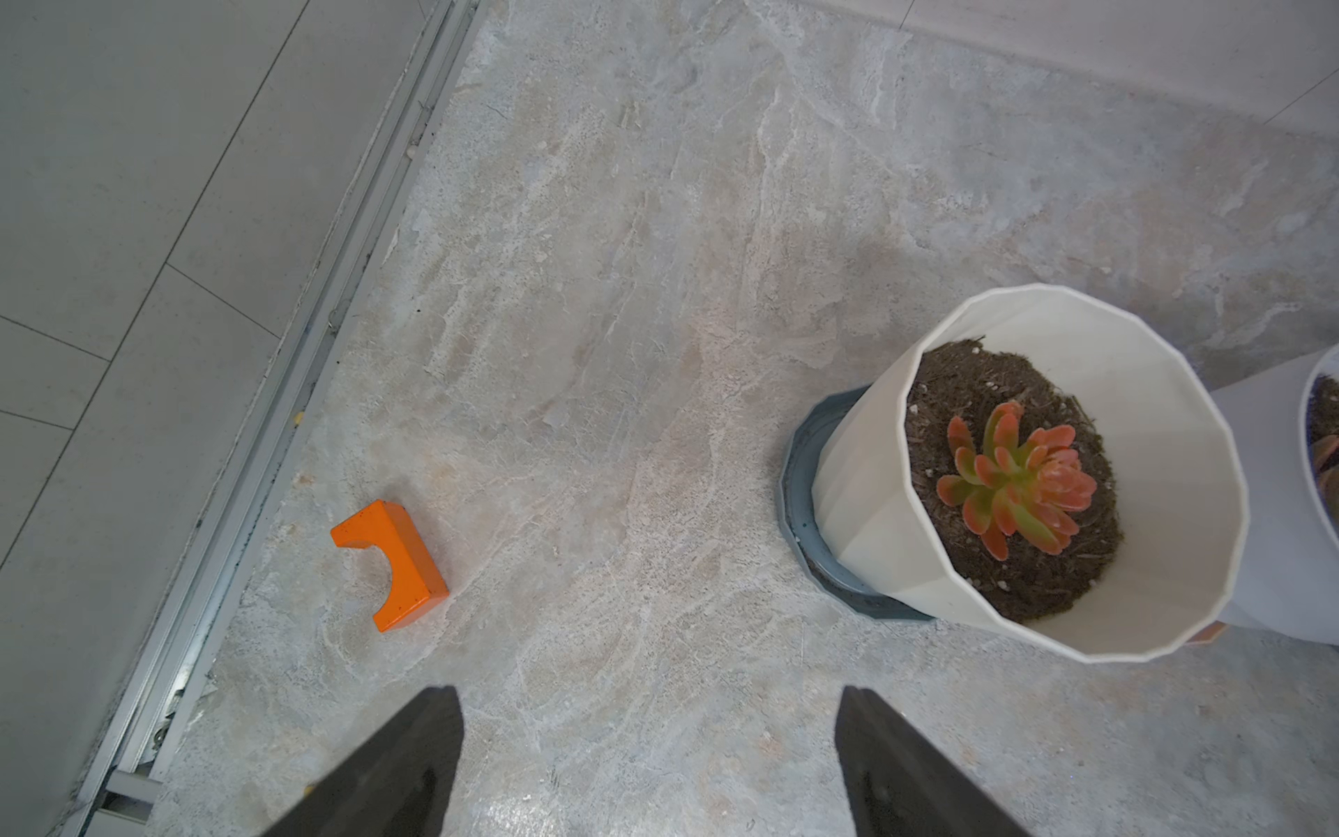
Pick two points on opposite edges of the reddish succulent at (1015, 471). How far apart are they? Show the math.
True size ≈ 5.2 cm
Edge pixels: (984, 544), (1033, 432)
Size in the image = √((1033 − 984)² + (544 − 432)²) = 122 px
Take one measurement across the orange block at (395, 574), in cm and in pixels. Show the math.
True size ≈ 6.3 cm
Edge pixels: (362, 509), (417, 617)
Size in the image = √((417 − 362)² + (617 − 509)²) = 121 px
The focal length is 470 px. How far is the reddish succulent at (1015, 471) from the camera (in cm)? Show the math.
Distance = focal length × true size ÷ size in the image = 470 × 5.2 ÷ 122 = 20.0 cm
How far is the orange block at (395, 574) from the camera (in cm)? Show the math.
Distance = focal length × true size ÷ size in the image = 470 × 6.3 ÷ 121 = 24.5 cm
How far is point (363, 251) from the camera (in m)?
0.334
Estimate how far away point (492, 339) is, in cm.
31.2
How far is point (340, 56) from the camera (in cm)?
33.2
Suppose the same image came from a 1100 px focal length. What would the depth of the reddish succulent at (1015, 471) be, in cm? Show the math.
Distance = focal length × true size ÷ size in the image = 1100 × 5.2 ÷ 122 = 46.9 cm
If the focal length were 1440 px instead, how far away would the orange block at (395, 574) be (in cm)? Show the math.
Distance = focal length × true size ÷ size in the image = 1440 × 6.3 ÷ 121 = 75.0 cm
